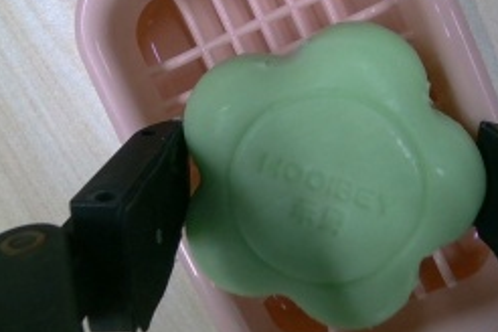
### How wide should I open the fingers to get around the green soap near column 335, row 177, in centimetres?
It measures about 5.3 centimeters.

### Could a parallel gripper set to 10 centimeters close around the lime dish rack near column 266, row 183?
There isn't a lime dish rack in this view.

